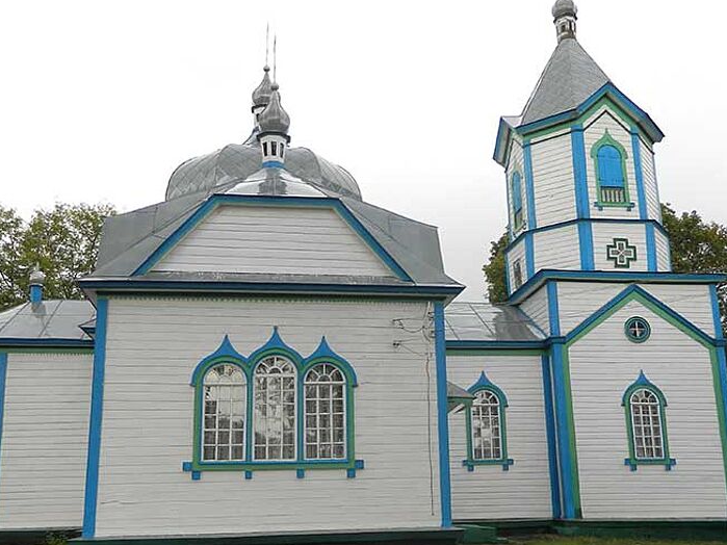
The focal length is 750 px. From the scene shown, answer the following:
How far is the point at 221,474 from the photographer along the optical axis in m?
11.4

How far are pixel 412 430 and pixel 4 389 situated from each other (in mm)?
7824

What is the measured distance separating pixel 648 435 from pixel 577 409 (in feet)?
5.06

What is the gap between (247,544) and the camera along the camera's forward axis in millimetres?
11055

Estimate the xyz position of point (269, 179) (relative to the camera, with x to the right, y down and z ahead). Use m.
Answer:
(-1.70, -1.68, 13.70)

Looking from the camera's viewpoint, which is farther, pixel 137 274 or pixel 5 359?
pixel 5 359

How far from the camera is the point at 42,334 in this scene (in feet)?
47.8

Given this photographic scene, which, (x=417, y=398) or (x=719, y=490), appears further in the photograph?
(x=719, y=490)

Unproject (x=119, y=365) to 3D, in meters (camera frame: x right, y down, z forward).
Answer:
(-3.79, 1.45, 11.50)

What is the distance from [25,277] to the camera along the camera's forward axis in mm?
26578

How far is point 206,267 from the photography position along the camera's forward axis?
40.2 feet

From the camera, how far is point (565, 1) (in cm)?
2070

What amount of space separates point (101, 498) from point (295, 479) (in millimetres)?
2902

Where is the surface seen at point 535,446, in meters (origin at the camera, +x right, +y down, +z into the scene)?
(3.65, 3.71, 15.69)

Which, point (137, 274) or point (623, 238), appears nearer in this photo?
point (137, 274)

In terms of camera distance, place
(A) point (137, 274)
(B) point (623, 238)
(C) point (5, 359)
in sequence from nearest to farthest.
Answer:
(A) point (137, 274) → (C) point (5, 359) → (B) point (623, 238)

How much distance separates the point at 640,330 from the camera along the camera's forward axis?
52.5ft

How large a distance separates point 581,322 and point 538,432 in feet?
8.26

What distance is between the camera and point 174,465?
1125 cm

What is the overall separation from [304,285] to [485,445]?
6.10 metres

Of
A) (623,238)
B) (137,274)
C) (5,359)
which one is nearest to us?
(137,274)

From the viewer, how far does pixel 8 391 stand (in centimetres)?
1399

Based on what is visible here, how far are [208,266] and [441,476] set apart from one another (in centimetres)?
510
